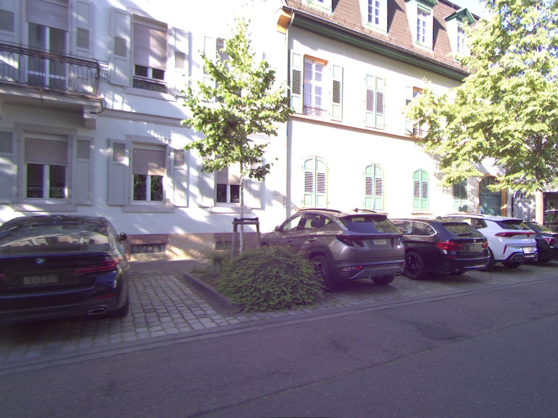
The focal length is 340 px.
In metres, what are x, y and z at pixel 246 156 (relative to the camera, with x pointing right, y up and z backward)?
(-0.69, 1.08, -7.40)

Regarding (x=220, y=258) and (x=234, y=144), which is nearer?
(x=234, y=144)

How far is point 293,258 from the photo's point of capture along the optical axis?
20.6 feet

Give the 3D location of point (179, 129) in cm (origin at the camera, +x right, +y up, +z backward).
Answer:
(-327, 251, -1158)

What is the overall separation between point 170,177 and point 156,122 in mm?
1716

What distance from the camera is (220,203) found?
490 inches

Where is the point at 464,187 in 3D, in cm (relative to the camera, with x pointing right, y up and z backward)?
(1038, 116, -1861)

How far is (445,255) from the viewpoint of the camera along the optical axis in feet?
25.0

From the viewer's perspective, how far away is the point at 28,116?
32.4 ft

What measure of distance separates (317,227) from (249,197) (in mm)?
5845

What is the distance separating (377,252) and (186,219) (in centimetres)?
721

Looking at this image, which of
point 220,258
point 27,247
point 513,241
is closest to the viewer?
point 27,247

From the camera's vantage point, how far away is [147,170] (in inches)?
446

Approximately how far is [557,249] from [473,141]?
492 cm

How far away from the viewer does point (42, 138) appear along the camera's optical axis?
1010 cm

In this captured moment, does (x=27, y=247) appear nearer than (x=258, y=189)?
Yes

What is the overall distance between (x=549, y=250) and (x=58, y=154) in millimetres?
15016

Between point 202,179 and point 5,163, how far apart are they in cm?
515

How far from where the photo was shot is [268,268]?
6016 millimetres

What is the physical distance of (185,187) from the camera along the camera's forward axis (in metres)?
11.7

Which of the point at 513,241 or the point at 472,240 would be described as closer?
the point at 472,240

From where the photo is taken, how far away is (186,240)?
11.6m

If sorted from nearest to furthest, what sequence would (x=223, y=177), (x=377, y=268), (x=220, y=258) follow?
1. (x=377, y=268)
2. (x=220, y=258)
3. (x=223, y=177)
